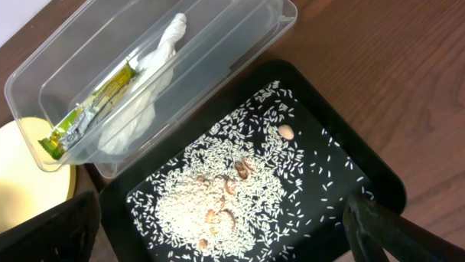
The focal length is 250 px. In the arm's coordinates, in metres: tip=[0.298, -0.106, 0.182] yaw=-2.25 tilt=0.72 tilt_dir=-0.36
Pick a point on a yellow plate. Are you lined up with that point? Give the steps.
Yellow plate: at (19, 190)
Where the gripper would land if lowered vertically: (265, 195)
Gap right in the picture ≈ -0.352 m
Gap up in the picture ≈ 0.002 m
Picture right, in the arm's axes = (cos(yaw), sin(yaw)) = (cos(-2.25), sin(-2.25)) = (-0.628, -0.778)
Picture up, in the arm's axes = (-sin(yaw), cos(yaw)) = (0.778, -0.628)
Move = gap right * picture right + gap up * picture up = -0.352 * (-0.628, -0.778) + 0.002 * (0.778, -0.628) = (0.223, 0.273) m
Target = tip + move = (0.298, -0.106) + (0.223, 0.273) = (0.521, 0.167) m
Distance to move = sqrt(0.223^2 + 0.273^2) = 0.353 m
Lined up (within 0.02 m)? 0.353 >= 0.02, so no
